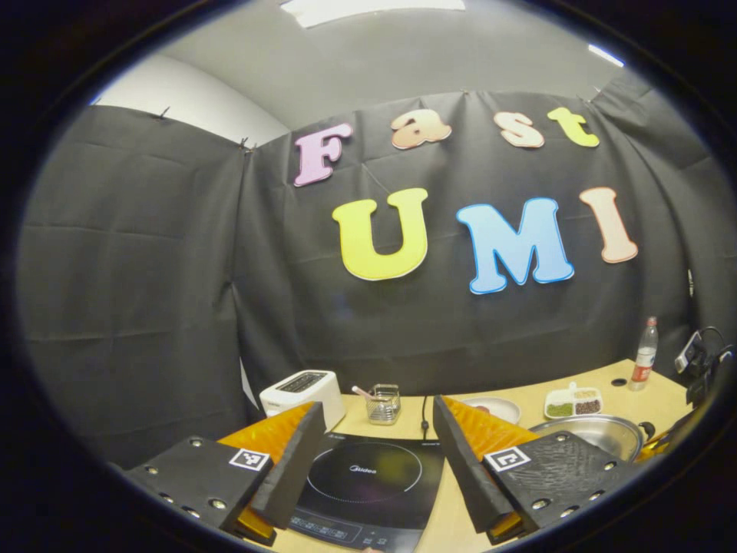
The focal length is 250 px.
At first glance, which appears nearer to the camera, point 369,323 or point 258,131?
point 369,323

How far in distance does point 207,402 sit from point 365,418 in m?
0.622

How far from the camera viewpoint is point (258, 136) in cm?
169.3

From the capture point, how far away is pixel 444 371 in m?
0.731

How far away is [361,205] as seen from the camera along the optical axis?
875 millimetres

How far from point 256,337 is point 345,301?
0.447 m

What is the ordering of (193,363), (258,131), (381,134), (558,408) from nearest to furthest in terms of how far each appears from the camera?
(558,408) < (193,363) < (381,134) < (258,131)

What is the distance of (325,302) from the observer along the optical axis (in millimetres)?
872

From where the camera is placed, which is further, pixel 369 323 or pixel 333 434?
pixel 369 323

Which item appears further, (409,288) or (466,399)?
(409,288)

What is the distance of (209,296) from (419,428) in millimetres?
928

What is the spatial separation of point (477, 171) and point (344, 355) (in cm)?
90.0

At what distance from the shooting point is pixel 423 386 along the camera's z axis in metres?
0.745

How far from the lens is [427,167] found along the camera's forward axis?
0.823 metres

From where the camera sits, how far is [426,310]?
2.527ft

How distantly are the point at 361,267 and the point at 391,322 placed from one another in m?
0.233

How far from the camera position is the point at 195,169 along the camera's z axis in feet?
2.864

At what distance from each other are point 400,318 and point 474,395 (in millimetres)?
391

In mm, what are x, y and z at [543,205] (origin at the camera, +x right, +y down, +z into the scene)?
(613, -290, 670)

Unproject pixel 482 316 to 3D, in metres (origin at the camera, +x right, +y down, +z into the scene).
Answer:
(0.363, 0.145, 0.714)

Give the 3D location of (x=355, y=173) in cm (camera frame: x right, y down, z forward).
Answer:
(-5.8, -47.0, 91.4)

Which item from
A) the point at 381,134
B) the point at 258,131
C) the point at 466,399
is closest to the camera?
the point at 466,399

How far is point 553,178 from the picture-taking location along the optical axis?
660 millimetres
